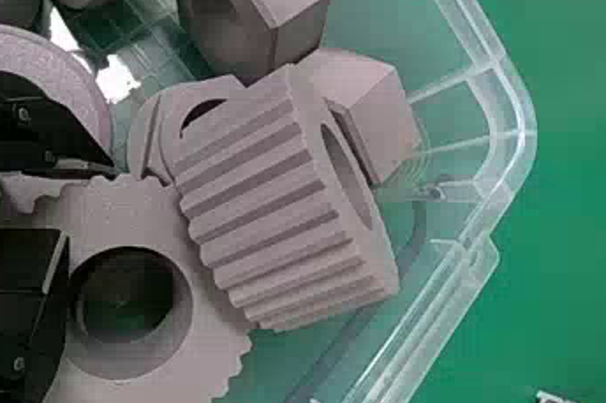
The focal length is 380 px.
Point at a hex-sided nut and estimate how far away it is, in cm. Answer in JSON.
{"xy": [356, 81], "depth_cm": 19.7}
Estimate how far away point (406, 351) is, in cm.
15.8
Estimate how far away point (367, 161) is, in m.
0.200
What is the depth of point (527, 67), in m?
0.431
